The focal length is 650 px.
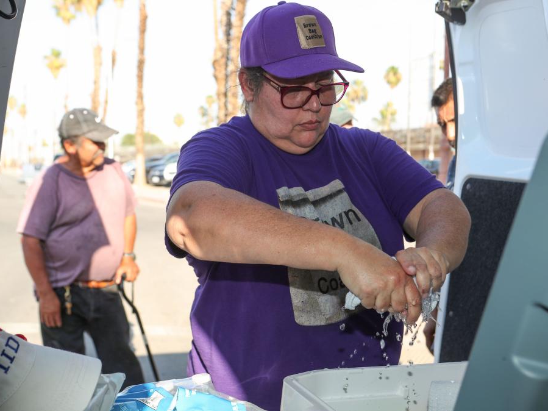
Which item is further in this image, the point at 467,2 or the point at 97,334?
the point at 97,334

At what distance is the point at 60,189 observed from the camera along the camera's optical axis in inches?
169

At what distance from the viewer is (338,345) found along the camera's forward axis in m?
1.93

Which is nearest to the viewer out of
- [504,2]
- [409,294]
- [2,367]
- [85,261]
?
[2,367]

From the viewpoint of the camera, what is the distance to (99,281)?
4297mm

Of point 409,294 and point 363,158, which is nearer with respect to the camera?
point 409,294

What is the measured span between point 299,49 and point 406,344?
14.3ft

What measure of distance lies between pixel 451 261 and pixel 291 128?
2.06ft

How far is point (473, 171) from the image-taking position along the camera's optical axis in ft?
8.58

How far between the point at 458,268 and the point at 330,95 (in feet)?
3.28

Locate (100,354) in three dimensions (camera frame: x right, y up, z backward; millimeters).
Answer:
(-1138, -977, -4274)

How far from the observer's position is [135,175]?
29.6 m

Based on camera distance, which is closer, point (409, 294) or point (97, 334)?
point (409, 294)

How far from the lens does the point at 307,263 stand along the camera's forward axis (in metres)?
1.45

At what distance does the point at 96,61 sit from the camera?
1309 inches

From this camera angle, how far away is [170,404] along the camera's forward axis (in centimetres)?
133

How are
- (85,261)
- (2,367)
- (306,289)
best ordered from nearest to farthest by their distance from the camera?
(2,367), (306,289), (85,261)

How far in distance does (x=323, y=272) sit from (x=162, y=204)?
1929cm

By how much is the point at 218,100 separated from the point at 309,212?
1955 centimetres

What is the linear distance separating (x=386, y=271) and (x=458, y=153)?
1.43 meters

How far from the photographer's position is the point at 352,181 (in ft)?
6.96

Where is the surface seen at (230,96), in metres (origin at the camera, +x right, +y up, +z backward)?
(-1.30, 3.25, -19.38)

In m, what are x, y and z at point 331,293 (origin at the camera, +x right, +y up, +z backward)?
(0.17, -0.26, -1.94)
